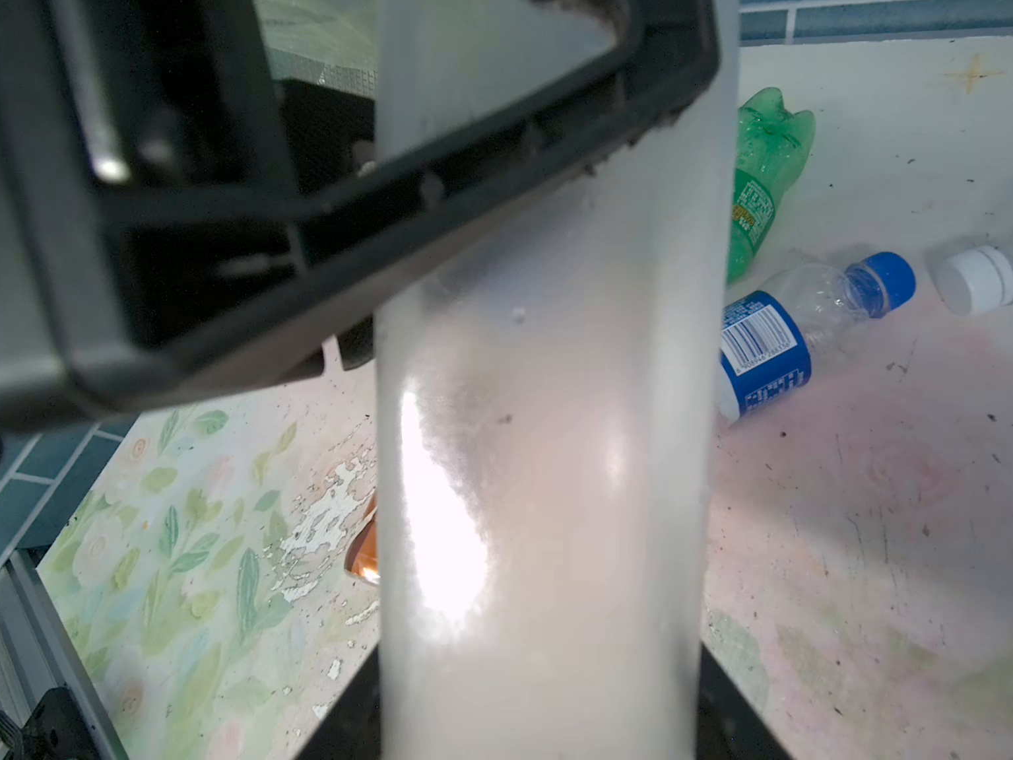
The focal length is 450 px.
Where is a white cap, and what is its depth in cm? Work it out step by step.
Location: (976, 279)
Endpoints: (965, 251), (987, 311)
Size in the image = √((987 − 965)² + (311 − 251)²) = 64 px
Actual size ≈ 3.1 cm
Depth = focal length × actual size / size in the image = 450 × 3.1 / 64 = 21.8 cm
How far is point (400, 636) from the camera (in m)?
0.069
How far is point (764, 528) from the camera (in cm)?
24.8
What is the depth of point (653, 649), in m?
0.068
